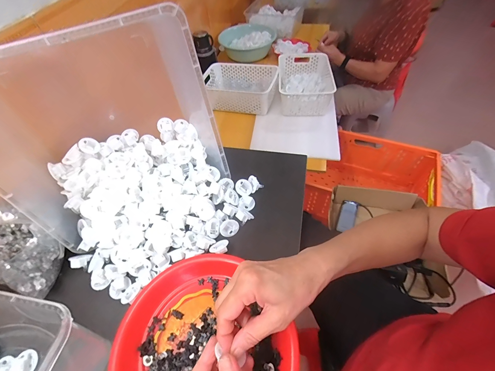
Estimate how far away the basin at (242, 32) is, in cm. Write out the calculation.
Endpoints: (218, 37), (276, 37)
Physical span ≈ 33.1 cm
Apparent span = 276 - 218 = 58 px
Focal length ≈ 240 px
Distance from the camera = focal length × physical span / apparent span = 240 × 33.1 / 58 = 137.0 cm
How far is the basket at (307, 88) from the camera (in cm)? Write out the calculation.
Endpoints: (307, 52), (307, 116)
Physical span ≈ 27.6 cm
Apparent span = 116 - 52 = 64 px
Distance from the camera = focal length × physical span / apparent span = 240 × 27.6 / 64 = 103.5 cm
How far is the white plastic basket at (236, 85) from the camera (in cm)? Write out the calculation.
Endpoints: (205, 86), (277, 86)
Physical span ≈ 31.5 cm
Apparent span = 277 - 205 = 72 px
Distance from the camera = focal length × physical span / apparent span = 240 × 31.5 / 72 = 105.0 cm
